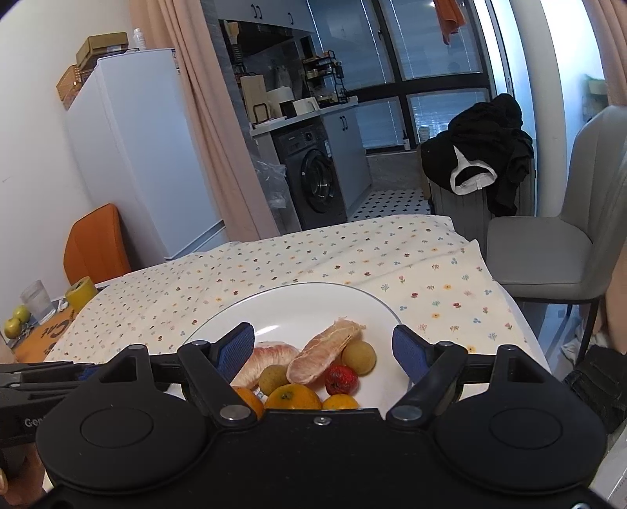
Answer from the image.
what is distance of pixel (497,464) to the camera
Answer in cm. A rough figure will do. Roughly 4 cm
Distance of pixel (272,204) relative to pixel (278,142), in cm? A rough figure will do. Roughly 37 cm
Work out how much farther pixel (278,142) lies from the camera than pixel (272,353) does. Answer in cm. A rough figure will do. Roughly 131 cm
